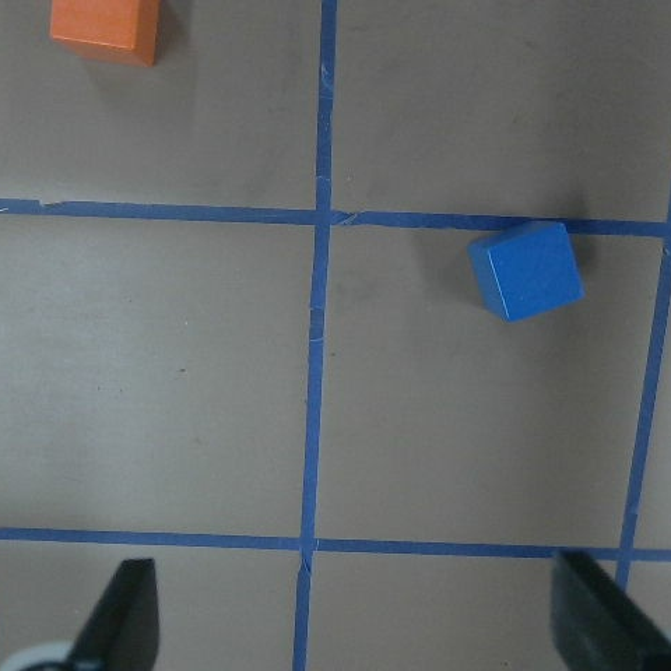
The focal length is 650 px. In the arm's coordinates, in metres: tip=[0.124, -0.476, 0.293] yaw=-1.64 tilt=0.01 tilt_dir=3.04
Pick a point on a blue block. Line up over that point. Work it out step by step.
Blue block: pixel (526, 270)
Going straight down, the gripper lands at: (320, 366)
Error right in the image: about 0.125 m
Error up in the image: about 0.065 m
Image right, in the arm's axes = (cos(yaw), sin(yaw)) = (cos(-1.64), sin(-1.64)) = (-0.069, -0.998)
Image up, in the arm's axes = (-sin(yaw), cos(yaw)) = (0.998, -0.069)
Move = error right * image right + error up * image up = 0.125 * (-0.069, -0.998) + 0.065 * (0.998, -0.069) = (0.056, -0.129) m
New position = tip + move = (0.124, -0.476) + (0.056, -0.129) = (0.180, -0.605) m
Distance to move = sqrt(0.056^2 + (-0.129)^2) = 0.141 m
Lined up to begin with (within 0.02 m)? 0.141 >= 0.02, so no
